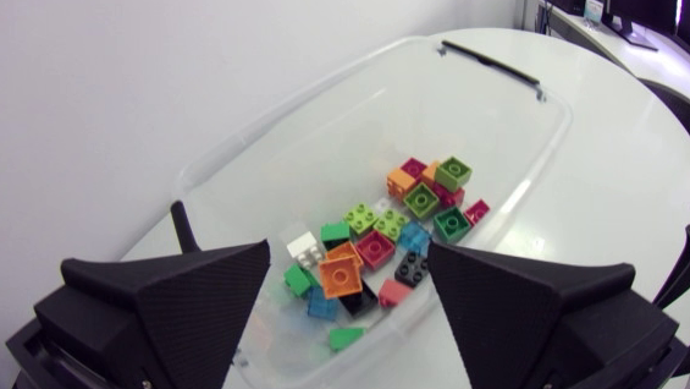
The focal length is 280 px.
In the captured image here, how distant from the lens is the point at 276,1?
36.8 centimetres

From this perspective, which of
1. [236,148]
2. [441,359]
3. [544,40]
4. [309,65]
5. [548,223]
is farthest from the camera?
[544,40]

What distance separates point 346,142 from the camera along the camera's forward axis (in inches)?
10.80

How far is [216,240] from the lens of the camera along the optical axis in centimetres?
18.1

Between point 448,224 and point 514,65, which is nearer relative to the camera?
point 448,224

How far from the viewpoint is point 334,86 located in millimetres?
235

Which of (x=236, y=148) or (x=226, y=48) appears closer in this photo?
(x=236, y=148)

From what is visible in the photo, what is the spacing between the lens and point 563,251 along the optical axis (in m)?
0.257

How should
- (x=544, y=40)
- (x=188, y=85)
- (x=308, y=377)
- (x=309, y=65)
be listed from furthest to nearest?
(x=544, y=40) → (x=309, y=65) → (x=188, y=85) → (x=308, y=377)

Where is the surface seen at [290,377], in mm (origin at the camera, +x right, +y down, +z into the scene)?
(-25, 82, 103)

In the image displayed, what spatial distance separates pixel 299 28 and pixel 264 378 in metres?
0.503

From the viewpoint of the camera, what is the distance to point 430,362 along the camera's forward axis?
231 mm

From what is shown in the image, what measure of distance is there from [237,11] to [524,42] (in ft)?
2.337

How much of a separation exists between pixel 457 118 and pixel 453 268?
22.6cm

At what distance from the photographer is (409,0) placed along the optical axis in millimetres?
559

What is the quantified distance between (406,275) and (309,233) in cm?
11.8

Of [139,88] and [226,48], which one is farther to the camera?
[226,48]

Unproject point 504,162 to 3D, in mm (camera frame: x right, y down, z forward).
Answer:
(163, -31, 247)

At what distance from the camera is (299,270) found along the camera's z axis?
0.916 feet

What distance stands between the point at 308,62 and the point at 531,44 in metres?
0.605

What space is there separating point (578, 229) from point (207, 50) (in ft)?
1.920

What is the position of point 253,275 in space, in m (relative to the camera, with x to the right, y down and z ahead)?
(-0.033, 0.030, 0.093)

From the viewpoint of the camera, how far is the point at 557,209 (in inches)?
11.40
